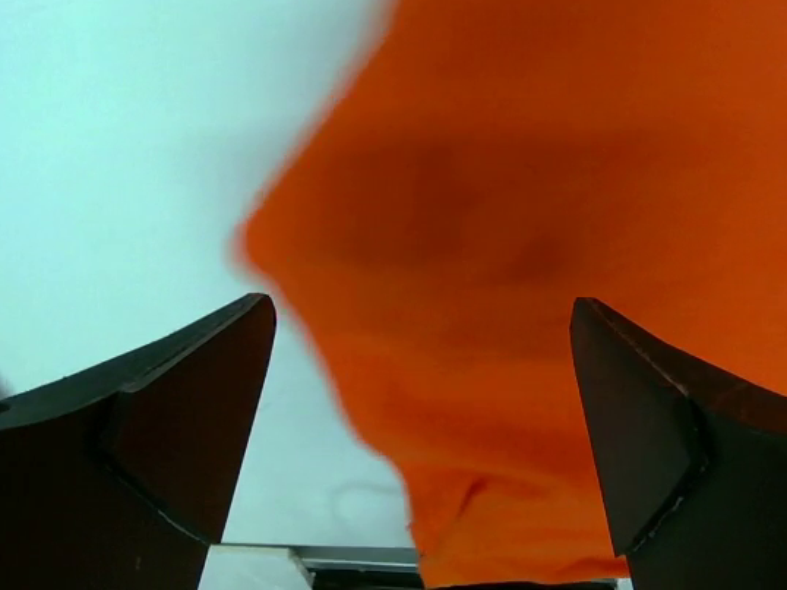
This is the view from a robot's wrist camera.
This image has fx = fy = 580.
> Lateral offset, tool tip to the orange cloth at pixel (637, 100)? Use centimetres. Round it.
6 cm to the right
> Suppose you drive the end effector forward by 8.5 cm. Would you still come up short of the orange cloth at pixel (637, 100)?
no
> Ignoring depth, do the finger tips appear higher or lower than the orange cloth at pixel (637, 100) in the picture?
lower
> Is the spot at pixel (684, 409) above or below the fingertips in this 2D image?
below
